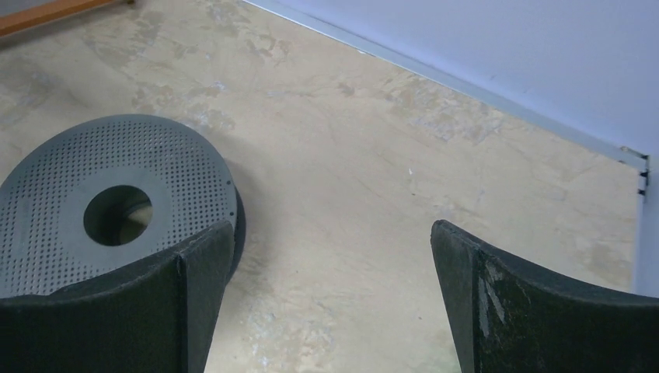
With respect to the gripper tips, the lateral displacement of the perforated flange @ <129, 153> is 7.4 in to the left.
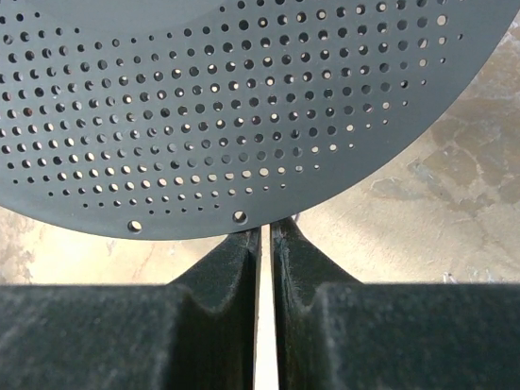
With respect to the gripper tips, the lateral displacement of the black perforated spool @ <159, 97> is 1.0 in to the left.
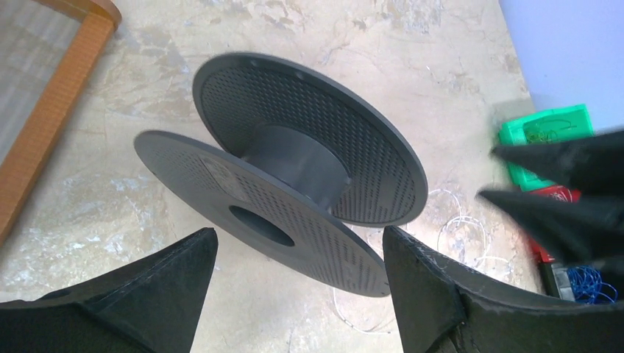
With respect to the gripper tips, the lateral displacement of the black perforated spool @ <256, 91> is 1.0 in to the left.
